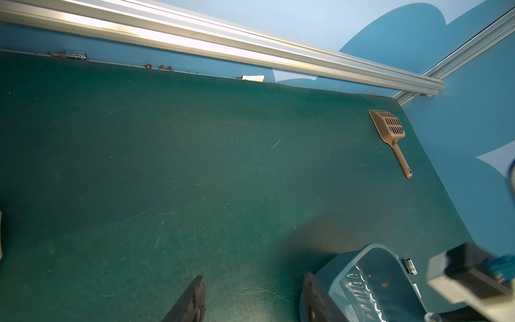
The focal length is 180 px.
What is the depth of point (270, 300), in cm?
22.2
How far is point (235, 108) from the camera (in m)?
0.304
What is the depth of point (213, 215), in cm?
22.9
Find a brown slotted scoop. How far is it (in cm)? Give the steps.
Position in the image: (387, 123)
Edge pixels: (381, 110), (411, 176)
Apparent size = sqrt((411 - 381)^2 + (176 - 110)^2) = 72 px
Physical size ≈ 17.5 cm
Distance = focal length * physical size / apparent size = 180 * 17.5 / 72 = 43.8 cm
